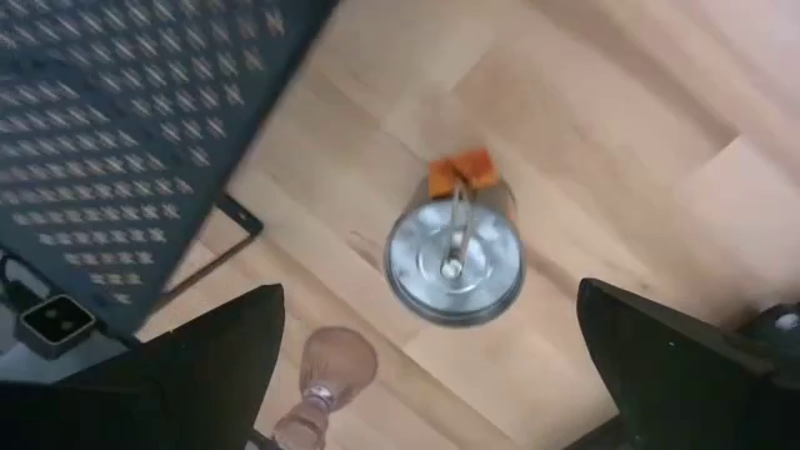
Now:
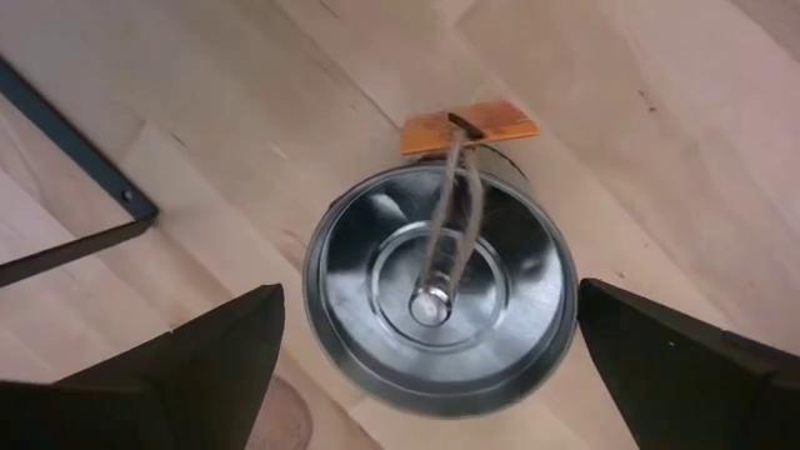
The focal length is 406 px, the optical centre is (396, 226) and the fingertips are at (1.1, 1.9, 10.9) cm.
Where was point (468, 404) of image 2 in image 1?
[476, 319]
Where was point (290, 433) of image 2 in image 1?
[361, 364]
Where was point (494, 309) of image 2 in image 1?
[484, 266]
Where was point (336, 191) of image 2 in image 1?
[388, 209]
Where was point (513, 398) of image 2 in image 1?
[498, 312]
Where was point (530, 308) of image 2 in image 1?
[503, 263]
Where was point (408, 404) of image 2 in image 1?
[446, 323]
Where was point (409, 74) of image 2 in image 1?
[425, 126]
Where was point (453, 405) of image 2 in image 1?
[468, 321]
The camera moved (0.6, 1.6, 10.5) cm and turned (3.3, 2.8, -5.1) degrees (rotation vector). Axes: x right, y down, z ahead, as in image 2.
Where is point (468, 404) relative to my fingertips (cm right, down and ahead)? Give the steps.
Same point in image 1: (476, 319)
Lens distortion: small
Without the rotation = (476, 319) rotated by (-3.3, -2.8, 5.1) degrees = (447, 349)
Shift in y = 349 - 404 = -55 px
Pixels from centre = 349 - 226 = 123 px
Depth = (focal length · move down - pixels from centre · move ahead) / shift = (406 · 1.6 - 123 · 10.5) / (-55) = (649.6 - 1291.5) / (-55) = -641.9 / (-55) = 11.7 cm
Right of the camera = (x - centre x) · depth / focal length = (468 - 396) · 11.7 / 406 = 2.1 cm
Down from the camera = (y - centre y) · depth / focal length = (404 - 226) · 11.7 / 406 = 5.1 cm
Offset = (right, down, depth) - fingertips = (2.1, 5.1, 11.7) - (1.1, 1.9, 10.9) = (1.0, 3.2, 0.8) cm
Between the fingers? no
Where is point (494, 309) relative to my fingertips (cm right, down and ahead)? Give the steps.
Same point in image 1: (484, 266)
Lens distortion: small
Without the rotation = (484, 266) rotated by (-3.3, -2.8, 5.1) degrees = (459, 296)
Shift in x = 459 - 494 = -35 px
Pixels from centre = 459 - 396 = 63 px
Depth = (focal length · move right - pixels from centre · move ahead) / shift = (406 · 0.6 - 63 · 10.5) / (-35) = (243.6 - 661.5) / (-35) = -417.9 / (-35) = 11.9 cm
Right of the camera = (x - centre x) · depth / focal length = (494 - 396) · 11.9 / 406 = 2.9 cm
Down from the camera = (y - centre y) · depth / focal length = (309 - 226) · 11.9 / 406 = 2.4 cm
Offset = (right, down, depth) - fingertips = (2.9, 2.4, 11.9) - (1.1, 1.9, 10.9) = (1.8, 0.5, 1.0) cm
Between the fingers? maybe
